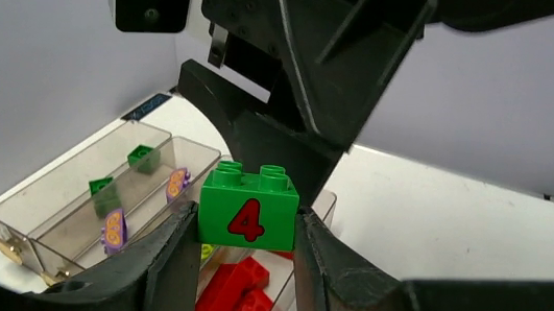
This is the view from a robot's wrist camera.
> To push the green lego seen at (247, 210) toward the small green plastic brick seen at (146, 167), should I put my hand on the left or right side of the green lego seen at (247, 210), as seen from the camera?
Right
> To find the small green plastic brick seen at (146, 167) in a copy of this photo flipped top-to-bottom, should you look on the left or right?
Left
